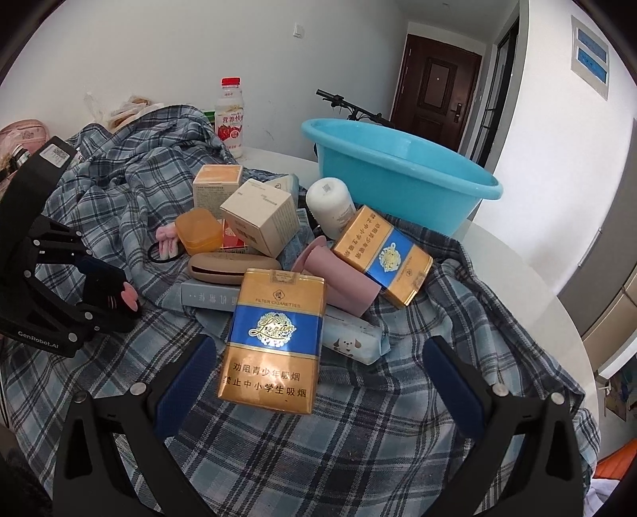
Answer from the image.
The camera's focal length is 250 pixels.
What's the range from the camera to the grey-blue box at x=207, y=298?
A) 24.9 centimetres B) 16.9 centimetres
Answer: B
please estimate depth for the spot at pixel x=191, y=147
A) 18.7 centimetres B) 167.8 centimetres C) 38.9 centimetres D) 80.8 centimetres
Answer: C
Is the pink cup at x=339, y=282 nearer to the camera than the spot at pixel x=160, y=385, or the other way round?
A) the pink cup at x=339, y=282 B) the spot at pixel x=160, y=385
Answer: B
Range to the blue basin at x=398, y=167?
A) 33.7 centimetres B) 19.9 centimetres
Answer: B
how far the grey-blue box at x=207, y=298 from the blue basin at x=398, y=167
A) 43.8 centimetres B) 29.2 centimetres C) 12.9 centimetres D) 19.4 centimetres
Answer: D
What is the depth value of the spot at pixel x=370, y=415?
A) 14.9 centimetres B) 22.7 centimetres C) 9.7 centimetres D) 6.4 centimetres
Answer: A
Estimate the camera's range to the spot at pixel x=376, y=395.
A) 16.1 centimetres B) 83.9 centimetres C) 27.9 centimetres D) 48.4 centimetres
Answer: A
